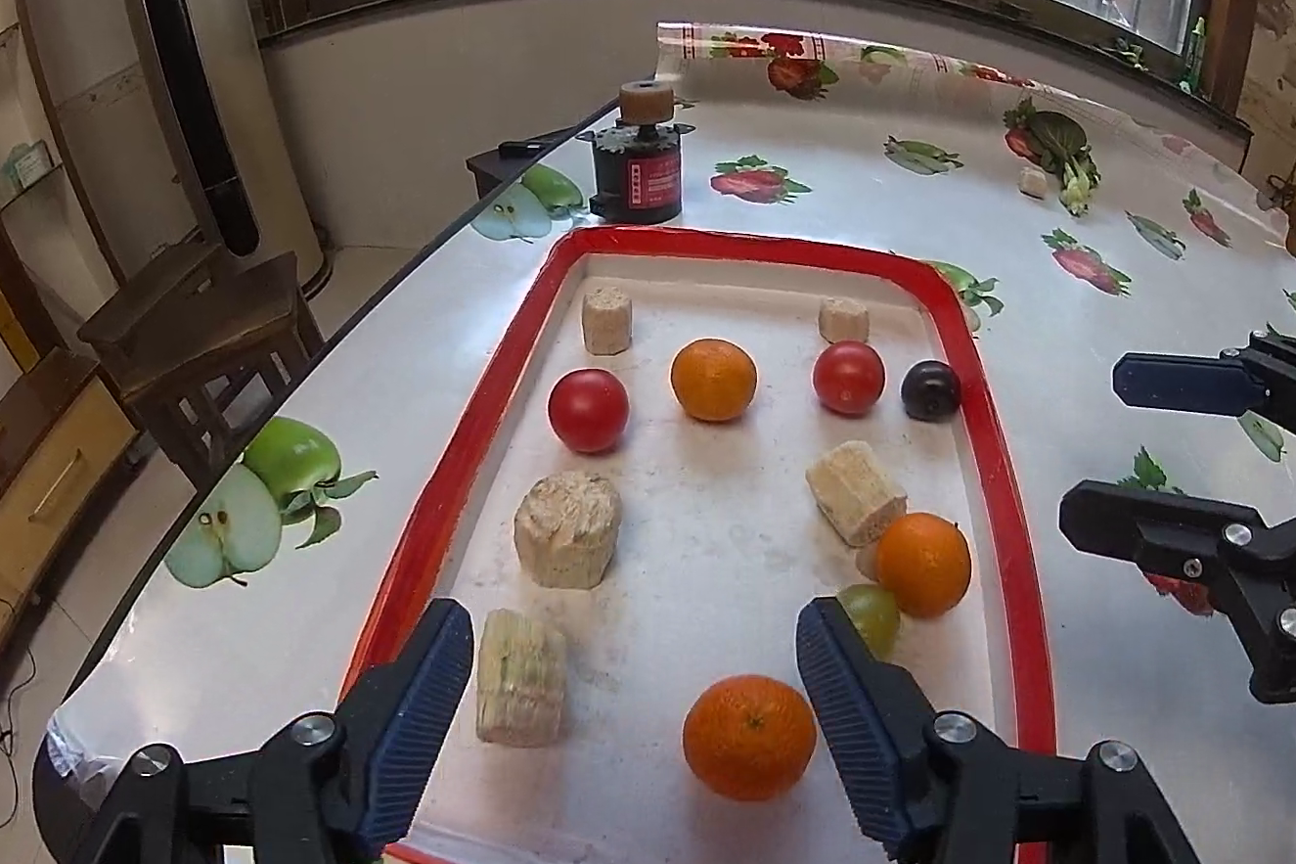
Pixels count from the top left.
1. Please check if the tomato's width goes beyond 3 inches.
nope
2. Given the tomato and the wooden stool, return the one farther from the camera. Reply in plain English.
Checking the tomato against the wooden stool, the farther from the camera turns out to be the wooden stool.
3. Which of the dark plum and the red-rimmed tray is at the front, depth-wise? Reply in plain English.
Comparing how far the dark plum and the red-rimmed tray are from the camera, the nearer is the red-rimmed tray.
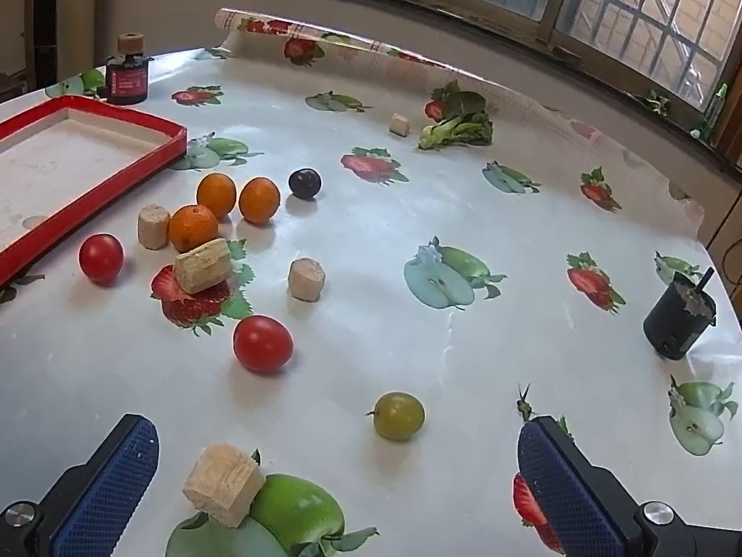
4. Given the green grape and the black cup, return the one farther from the camera. Reply in plain English.
Checking the green grape against the black cup, the farther from the camera turns out to be the black cup.
5. Which of the dark plum and the cork block is at the front, depth-wise? Reply in plain English.
Comparing how far the dark plum and the cork block are from the camera, the nearer is the cork block.
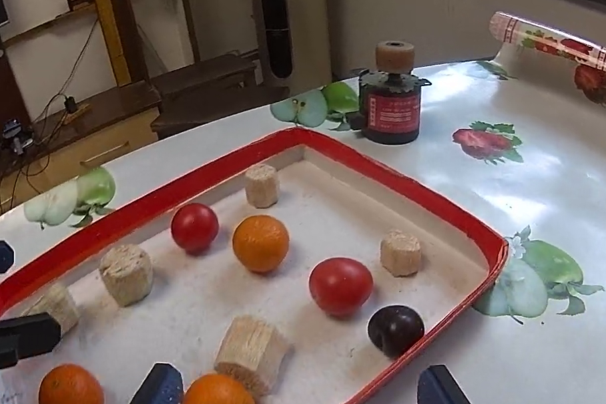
6. Given the red-rimmed tray and the fruit-print tablecloth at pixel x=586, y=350, return the one farther from the camera. Reply in plain English.
Checking the red-rimmed tray against the fruit-print tablecloth, the farther from the camera turns out to be the red-rimmed tray.
